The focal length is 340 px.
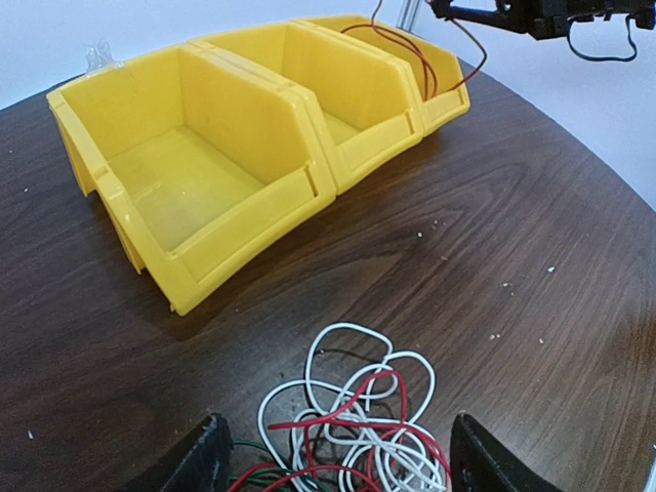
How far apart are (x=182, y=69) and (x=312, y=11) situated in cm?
42.0

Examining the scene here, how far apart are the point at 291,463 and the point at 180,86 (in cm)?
27.8

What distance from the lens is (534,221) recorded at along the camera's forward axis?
29.0cm

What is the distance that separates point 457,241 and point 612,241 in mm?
229

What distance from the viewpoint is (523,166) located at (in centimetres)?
34.9

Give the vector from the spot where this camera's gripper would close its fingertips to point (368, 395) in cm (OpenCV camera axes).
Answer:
(1.6, 1.9, 7.7)

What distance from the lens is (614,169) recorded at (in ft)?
1.437

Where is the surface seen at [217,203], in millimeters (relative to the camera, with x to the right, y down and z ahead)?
(-82, -37, 227)

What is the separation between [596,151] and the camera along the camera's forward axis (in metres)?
0.453

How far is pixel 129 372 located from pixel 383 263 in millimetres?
168

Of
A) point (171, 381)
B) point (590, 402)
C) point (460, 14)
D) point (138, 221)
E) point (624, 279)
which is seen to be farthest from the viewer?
point (624, 279)

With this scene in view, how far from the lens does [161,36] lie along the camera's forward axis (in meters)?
0.387

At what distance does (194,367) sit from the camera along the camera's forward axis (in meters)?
0.163

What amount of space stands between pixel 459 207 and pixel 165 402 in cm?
25.7

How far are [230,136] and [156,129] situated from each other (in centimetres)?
7.7

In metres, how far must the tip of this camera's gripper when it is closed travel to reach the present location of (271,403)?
0.078

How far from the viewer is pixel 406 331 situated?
199mm

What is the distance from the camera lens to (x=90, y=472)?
0.117 meters

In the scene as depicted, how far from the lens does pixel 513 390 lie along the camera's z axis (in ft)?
0.606

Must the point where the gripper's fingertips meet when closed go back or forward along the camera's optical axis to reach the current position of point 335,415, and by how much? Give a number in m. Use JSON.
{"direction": "forward", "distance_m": 0.064}

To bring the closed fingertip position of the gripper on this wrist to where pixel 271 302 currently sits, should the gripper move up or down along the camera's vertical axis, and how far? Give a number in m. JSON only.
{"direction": "up", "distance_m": 0.026}

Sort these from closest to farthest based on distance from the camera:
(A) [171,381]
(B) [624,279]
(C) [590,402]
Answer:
(A) [171,381]
(C) [590,402]
(B) [624,279]

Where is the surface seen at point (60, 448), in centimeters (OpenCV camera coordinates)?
(-14.0, 9.7, 11.8)

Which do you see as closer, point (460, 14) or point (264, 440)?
point (264, 440)

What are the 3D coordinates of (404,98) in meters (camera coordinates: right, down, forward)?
(0.056, -0.131, 0.263)

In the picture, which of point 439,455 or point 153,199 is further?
point 153,199
